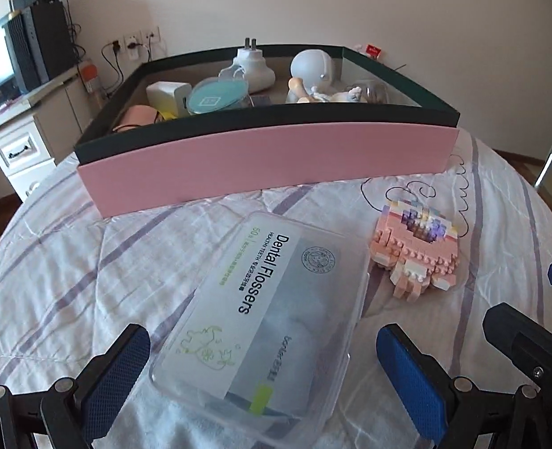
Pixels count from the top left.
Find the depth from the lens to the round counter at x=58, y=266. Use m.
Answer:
0.133
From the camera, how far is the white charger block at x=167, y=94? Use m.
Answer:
0.232
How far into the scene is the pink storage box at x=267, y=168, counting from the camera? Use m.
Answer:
0.174
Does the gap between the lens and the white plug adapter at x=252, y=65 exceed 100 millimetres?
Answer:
Yes
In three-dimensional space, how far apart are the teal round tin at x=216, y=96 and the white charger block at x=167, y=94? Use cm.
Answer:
5.7
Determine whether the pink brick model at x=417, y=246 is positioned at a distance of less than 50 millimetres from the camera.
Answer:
No
